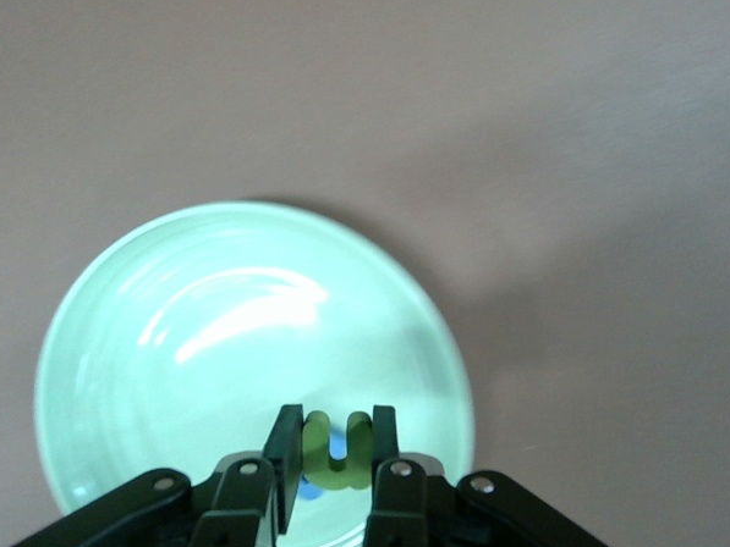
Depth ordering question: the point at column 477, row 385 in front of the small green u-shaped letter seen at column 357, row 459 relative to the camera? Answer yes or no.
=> No
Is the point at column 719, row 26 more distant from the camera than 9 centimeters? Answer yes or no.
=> Yes
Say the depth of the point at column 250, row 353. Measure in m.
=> 0.231 meters
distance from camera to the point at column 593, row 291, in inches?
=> 8.4 inches
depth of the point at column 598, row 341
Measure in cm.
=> 21.5 centimeters
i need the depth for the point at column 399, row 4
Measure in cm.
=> 21.1 centimeters
